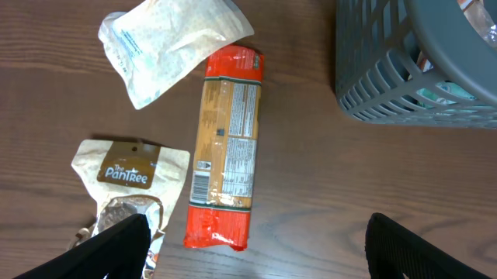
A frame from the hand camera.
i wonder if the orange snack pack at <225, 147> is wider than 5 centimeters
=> yes
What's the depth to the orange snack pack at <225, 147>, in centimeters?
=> around 35.2 centimeters
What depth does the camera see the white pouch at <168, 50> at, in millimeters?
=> around 366 millimeters
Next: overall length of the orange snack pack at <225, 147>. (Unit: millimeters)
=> around 280 millimeters
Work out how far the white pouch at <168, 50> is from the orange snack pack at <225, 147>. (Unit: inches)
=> around 6.5 inches
